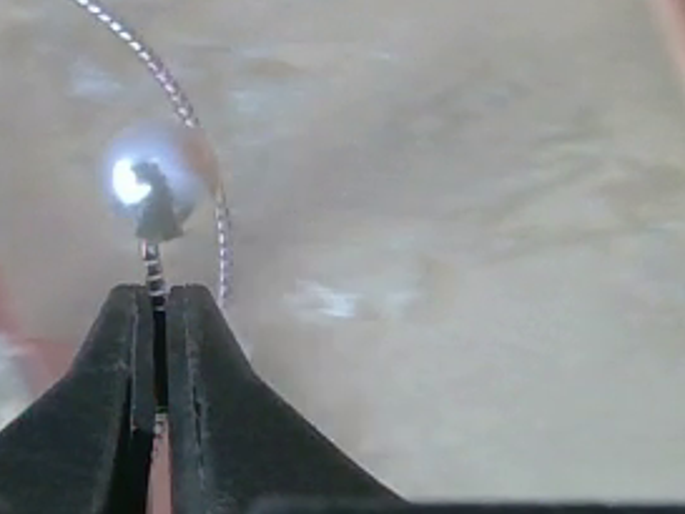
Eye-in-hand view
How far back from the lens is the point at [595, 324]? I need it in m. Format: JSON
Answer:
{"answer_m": 0.331}
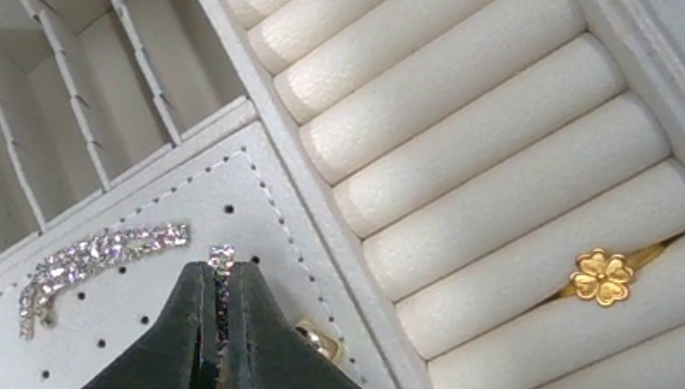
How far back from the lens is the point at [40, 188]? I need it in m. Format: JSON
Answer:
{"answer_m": 0.175}
